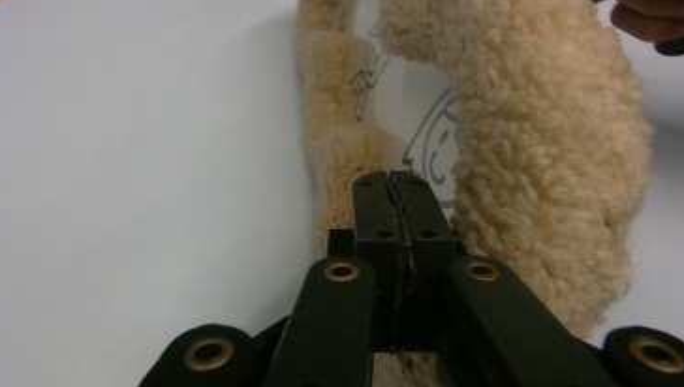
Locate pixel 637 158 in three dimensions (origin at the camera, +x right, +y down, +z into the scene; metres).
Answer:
(0.064, -0.008, 0.087)

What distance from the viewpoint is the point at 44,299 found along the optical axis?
0.547 ft

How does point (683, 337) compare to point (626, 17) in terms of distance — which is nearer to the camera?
point (683, 337)

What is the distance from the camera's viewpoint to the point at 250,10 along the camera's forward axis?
0.336 metres

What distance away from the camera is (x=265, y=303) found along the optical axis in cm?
17.0

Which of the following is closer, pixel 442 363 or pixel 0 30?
pixel 442 363

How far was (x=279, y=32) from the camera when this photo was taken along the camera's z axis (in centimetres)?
31.3

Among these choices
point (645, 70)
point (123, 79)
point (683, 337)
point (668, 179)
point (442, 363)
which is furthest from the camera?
point (645, 70)

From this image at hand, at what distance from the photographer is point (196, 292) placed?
6.78 inches

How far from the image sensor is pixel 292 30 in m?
0.317

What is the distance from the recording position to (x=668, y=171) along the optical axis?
23.5 cm

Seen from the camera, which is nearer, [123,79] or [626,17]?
[626,17]

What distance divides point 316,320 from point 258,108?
210 mm

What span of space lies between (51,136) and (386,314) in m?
0.231

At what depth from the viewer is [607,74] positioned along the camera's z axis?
0.088 meters

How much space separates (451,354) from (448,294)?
11 millimetres

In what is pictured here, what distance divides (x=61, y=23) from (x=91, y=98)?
0.105 meters

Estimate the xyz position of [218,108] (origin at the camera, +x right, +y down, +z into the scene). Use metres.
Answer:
(-0.076, -0.053, 0.252)

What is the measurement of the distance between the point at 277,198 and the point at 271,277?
4.5 centimetres

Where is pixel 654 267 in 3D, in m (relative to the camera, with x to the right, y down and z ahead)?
(0.149, 0.035, 0.190)

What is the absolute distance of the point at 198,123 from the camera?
0.241 m

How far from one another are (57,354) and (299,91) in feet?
0.615

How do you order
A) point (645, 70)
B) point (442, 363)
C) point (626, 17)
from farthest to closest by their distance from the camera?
point (645, 70) → point (626, 17) → point (442, 363)
